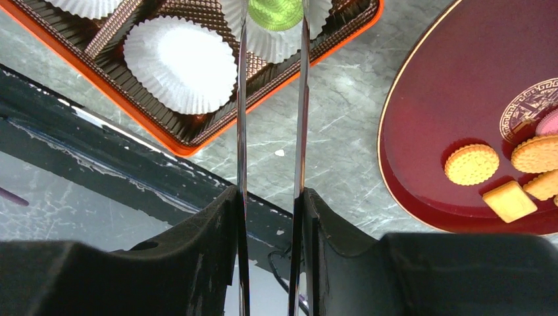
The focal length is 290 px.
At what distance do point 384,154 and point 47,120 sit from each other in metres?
0.366

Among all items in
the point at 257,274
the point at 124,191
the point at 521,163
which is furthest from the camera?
the point at 257,274

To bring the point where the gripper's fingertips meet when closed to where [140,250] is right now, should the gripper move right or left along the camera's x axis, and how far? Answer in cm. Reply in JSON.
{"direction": "left", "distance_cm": 2.9}

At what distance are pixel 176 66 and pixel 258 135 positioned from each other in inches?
4.03

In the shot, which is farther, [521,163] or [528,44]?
[521,163]

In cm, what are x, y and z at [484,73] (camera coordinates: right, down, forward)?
(17.0, -7.1, 24.0)

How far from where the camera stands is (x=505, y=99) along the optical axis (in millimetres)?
252

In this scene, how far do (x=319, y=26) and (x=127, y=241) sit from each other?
0.415 metres

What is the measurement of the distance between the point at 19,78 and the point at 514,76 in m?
0.465

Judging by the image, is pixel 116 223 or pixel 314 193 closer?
pixel 314 193

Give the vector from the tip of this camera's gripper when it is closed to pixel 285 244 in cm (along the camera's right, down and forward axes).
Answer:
(0.7, 10.7, 25.9)

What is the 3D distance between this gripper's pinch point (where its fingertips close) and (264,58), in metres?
0.128

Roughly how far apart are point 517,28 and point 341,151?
175mm

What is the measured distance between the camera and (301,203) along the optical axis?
0.431 feet

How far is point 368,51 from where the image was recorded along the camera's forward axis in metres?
0.241

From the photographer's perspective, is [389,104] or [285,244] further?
[285,244]

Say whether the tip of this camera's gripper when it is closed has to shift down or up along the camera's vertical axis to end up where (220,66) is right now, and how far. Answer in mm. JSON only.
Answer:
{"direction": "up", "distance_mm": 95}

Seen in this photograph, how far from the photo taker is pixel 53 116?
308mm

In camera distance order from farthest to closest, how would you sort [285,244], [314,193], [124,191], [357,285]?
[285,244], [124,191], [314,193], [357,285]

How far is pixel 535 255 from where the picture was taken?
0.032 m

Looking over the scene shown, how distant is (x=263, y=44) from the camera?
8.98 inches

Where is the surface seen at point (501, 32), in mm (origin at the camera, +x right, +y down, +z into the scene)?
(170, -97, 221)

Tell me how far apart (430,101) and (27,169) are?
0.471 meters

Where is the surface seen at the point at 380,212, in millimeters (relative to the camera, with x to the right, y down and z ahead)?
(120, 70, 357)

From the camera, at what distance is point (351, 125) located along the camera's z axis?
286 millimetres

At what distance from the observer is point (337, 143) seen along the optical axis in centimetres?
30.1

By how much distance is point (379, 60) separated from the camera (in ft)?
0.805
